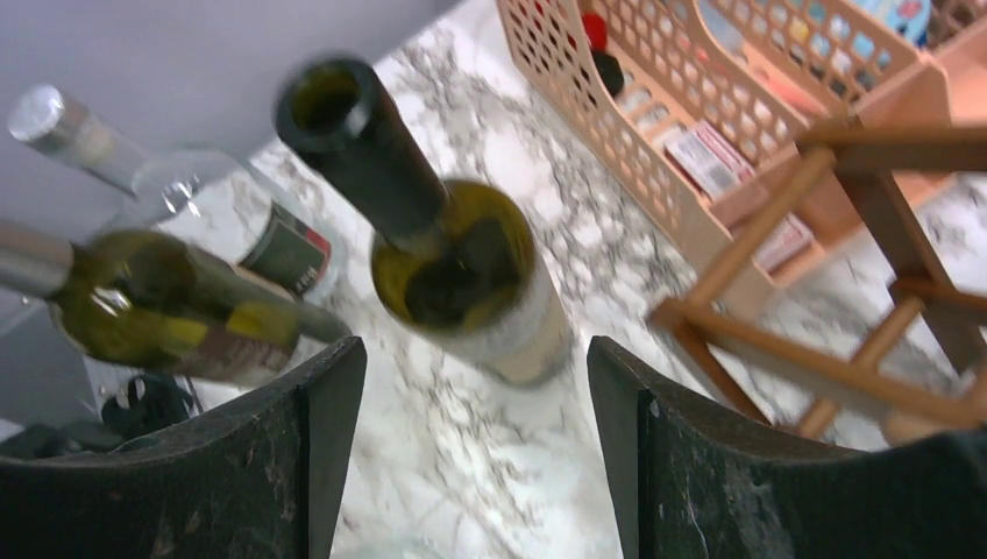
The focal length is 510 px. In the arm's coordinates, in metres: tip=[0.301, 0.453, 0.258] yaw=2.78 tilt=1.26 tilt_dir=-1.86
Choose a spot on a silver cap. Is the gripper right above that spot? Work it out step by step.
Silver cap: at (45, 121)
Spot straight below the gripper: (562, 427)
Gap right in the picture ~ -0.222 m
Gap up in the picture ~ 0.128 m
Picture right, in the arm's axes = (cos(yaw), sin(yaw)) = (cos(2.78), sin(2.78)) = (-0.935, 0.354)
Picture up, in the arm's axes = (-sin(yaw), cos(yaw)) = (-0.354, -0.935)
Move = gap right * picture right + gap up * picture up = -0.222 * (-0.935, 0.354) + 0.128 * (-0.354, -0.935) = (0.162, -0.198) m
Goal = tip + move = (0.301, 0.453) + (0.162, -0.198) = (0.463, 0.255) m
Length of the move = sqrt(0.162**2 + (-0.198)**2) = 0.256 m
Lined up (within 0.02 m)? 0.256 >= 0.02, so no
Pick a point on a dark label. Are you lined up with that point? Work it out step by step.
Dark label: at (289, 255)
Spot straight below the gripper: (562, 427)
Gap right in the picture ~ -0.188 m
Gap up in the picture ~ 0.120 m
Picture right, in the arm's axes = (cos(yaw), sin(yaw)) = (cos(2.78), sin(2.78)) = (-0.935, 0.354)
Picture up, in the arm's axes = (-sin(yaw), cos(yaw)) = (-0.354, -0.935)
Move = gap right * picture right + gap up * picture up = -0.188 * (-0.935, 0.354) + 0.120 * (-0.354, -0.935) = (0.133, -0.179) m
Goal = tip + move = (0.301, 0.453) + (0.133, -0.179) = (0.434, 0.274) m
Length of the move = sqrt(0.133**2 + (-0.179)**2) = 0.223 m
Lined up (within 0.02 m)? 0.223 >= 0.02, so no
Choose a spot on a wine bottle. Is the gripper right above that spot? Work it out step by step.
Wine bottle: at (461, 276)
Spot straight below the gripper: (562, 427)
Gap right in the picture ~ -0.015 m
Gap up in the picture ~ 0.038 m
Picture right, in the arm's axes = (cos(yaw), sin(yaw)) = (cos(2.78), sin(2.78)) = (-0.935, 0.354)
Picture up, in the arm's axes = (-sin(yaw), cos(yaw)) = (-0.354, -0.935)
Move = gap right * picture right + gap up * picture up = -0.015 * (-0.935, 0.354) + 0.038 * (-0.354, -0.935) = (0.001, -0.041) m
Goal = tip + move = (0.301, 0.453) + (0.001, -0.041) = (0.302, 0.412) m
Length of the move = sqrt(0.001**2 + (-0.041)**2) = 0.041 m
Lined up (within 0.02 m)? 0.041 >= 0.02, so no
